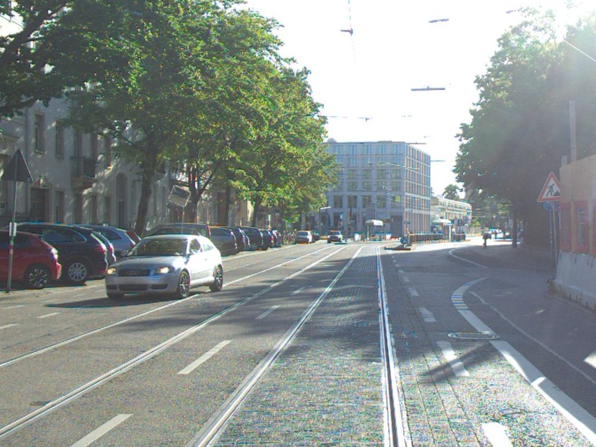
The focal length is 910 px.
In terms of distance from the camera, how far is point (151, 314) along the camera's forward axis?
52.9 ft

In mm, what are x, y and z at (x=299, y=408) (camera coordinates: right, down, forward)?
(10, 1486, 7681)

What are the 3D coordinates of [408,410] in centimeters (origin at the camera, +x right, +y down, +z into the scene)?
(91, 146, 738)

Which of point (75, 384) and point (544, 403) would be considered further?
point (75, 384)

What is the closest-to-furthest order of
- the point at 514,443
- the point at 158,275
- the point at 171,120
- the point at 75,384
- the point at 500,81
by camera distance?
the point at 514,443
the point at 75,384
the point at 158,275
the point at 171,120
the point at 500,81

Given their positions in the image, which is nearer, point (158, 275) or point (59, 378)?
point (59, 378)

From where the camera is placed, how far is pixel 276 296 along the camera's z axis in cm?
2000

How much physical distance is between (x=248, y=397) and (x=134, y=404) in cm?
99

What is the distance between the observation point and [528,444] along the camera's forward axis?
637 centimetres

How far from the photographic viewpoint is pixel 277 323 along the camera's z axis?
1449 centimetres

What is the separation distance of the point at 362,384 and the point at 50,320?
836cm

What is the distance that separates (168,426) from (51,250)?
18.4m

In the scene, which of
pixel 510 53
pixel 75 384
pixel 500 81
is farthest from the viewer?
pixel 500 81

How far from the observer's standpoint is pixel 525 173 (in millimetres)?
47829

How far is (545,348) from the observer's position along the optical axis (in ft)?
37.0

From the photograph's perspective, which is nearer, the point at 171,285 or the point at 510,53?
the point at 171,285

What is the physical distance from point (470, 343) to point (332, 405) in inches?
181

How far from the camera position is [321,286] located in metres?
23.7

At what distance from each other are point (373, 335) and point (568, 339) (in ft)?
9.00

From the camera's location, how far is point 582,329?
44.6ft

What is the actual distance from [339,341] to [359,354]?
127cm

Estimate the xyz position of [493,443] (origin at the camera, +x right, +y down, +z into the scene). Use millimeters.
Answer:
(1373, 1480, 6297)

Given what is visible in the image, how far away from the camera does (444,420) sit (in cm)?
714
